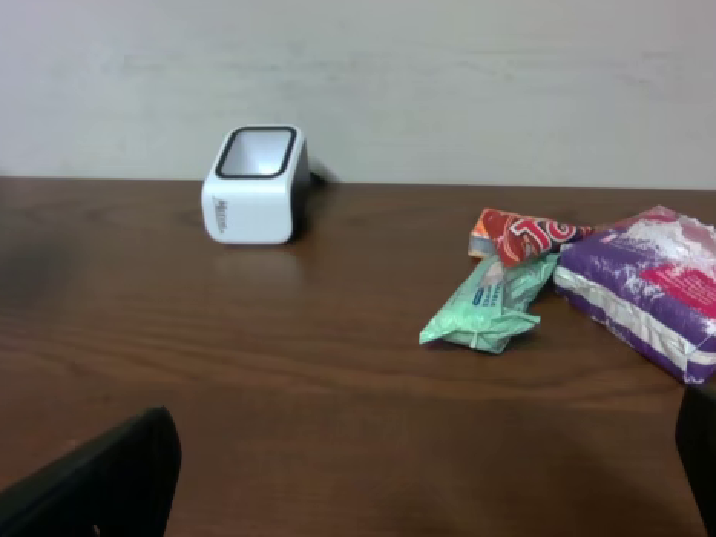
Along where the gripper points, the separation between its tips and the white barcode scanner located at column 256, row 184 is 392 millimetres.
Compared with the fingertips, the white barcode scanner located at column 256, row 184 sits off to the side by 154 millimetres to the left.
The forward distance from the fingertips along the tool axis to the green packet located at column 482, row 316 is 222 millimetres.
Taken left-right from the claw, the green packet located at column 482, row 316 is located 45 millimetres to the right.
